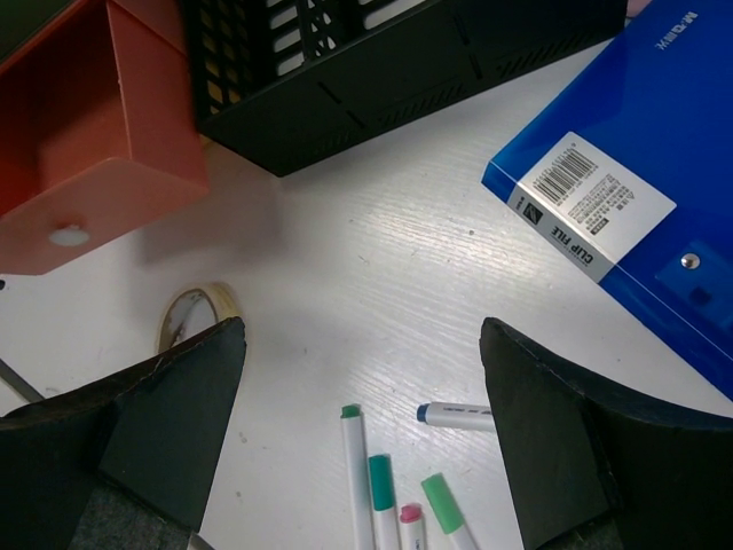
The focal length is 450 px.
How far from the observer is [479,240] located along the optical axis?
281 millimetres

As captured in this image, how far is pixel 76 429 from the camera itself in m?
0.068

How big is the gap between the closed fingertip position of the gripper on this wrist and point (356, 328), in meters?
0.159

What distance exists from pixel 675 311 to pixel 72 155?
1.376 ft

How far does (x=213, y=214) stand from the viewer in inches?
14.96

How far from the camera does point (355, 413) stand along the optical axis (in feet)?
0.964

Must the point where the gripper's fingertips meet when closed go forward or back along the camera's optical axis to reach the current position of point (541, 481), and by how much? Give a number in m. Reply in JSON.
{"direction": "back", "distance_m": 0.055}

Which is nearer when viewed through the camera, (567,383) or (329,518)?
(567,383)

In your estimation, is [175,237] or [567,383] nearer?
[567,383]

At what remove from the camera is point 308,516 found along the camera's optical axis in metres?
0.299

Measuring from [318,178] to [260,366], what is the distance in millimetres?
147

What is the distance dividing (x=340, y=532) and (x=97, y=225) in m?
0.255

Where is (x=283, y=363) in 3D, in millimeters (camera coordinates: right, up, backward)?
(-67, -66, -327)

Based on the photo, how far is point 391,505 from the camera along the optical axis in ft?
0.895

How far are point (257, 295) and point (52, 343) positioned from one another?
0.261 m

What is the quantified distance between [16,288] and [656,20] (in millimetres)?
625

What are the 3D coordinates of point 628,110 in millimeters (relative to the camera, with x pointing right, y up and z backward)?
(140, 90, -247)

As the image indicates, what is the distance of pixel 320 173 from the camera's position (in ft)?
1.117

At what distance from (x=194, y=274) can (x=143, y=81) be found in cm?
16.7

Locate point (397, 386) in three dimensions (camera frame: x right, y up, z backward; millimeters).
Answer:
(14, -73, -287)

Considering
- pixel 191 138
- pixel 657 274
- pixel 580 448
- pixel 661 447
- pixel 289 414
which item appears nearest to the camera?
pixel 661 447

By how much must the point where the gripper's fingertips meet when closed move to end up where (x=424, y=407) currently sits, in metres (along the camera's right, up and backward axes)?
(0.035, -0.064, -0.126)

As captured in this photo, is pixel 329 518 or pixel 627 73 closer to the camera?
pixel 627 73

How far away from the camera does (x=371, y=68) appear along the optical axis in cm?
26.1

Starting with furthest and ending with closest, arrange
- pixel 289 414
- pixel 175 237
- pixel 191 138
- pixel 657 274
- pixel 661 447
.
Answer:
pixel 175 237 → pixel 289 414 → pixel 191 138 → pixel 657 274 → pixel 661 447

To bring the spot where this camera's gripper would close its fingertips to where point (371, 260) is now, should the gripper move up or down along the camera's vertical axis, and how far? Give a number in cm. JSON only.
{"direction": "up", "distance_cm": 2.7}

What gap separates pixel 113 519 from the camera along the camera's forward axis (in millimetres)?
78
